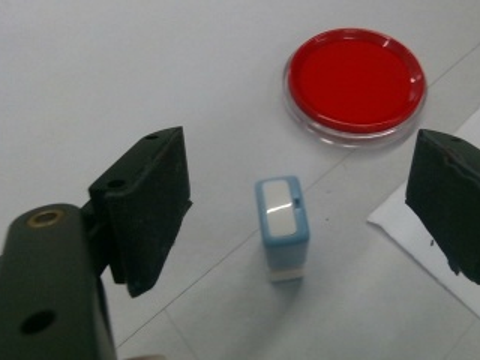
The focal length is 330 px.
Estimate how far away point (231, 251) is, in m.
0.152
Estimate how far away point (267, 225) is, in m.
0.097
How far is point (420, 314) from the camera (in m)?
0.139
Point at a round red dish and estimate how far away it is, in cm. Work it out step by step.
Pixel: (356, 78)
Edges: (290, 63), (421, 101)
Size in pixels = sqrt((421 - 290)^2 + (101 - 63)^2) = 136 px
Physical size: about 7.4 cm
Depth = focal length * physical size / size in pixels = 330 * 7.4 / 136 = 18.0 cm
